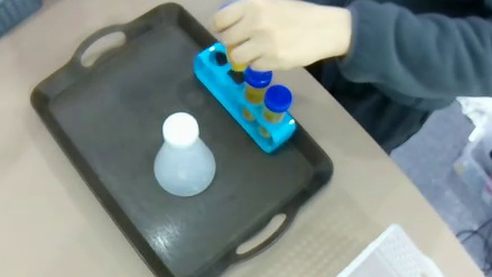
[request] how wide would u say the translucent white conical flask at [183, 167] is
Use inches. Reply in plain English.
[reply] The physical width of the translucent white conical flask at [183, 167] comes out to 2.8 in.
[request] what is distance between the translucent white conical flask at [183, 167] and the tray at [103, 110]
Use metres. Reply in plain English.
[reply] The tray at [103, 110] lies at a distance from the translucent white conical flask at [183, 167] of about 0.183 m.
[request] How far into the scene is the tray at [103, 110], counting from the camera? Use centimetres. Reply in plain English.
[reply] The tray at [103, 110] is at a depth of 59.4 cm.
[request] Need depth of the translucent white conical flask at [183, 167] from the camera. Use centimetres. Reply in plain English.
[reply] The translucent white conical flask at [183, 167] lies at roughly 49.8 cm from the camera.
